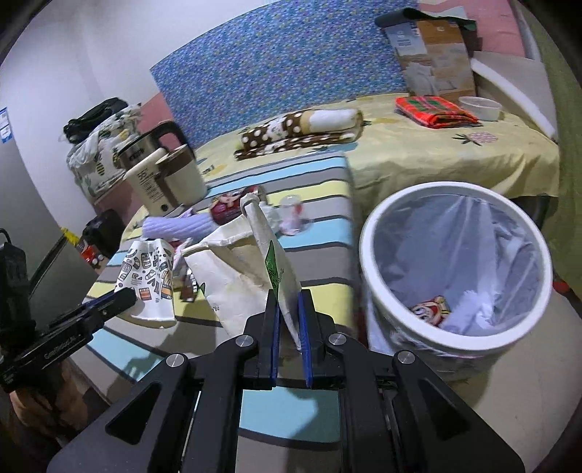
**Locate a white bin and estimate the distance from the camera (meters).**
(367, 254), 0.215 m

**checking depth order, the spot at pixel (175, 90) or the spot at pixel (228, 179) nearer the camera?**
The nearer one is the spot at pixel (228, 179).

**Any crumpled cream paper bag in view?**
yes

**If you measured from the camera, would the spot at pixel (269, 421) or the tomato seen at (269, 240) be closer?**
I don't see any tomato in this image.

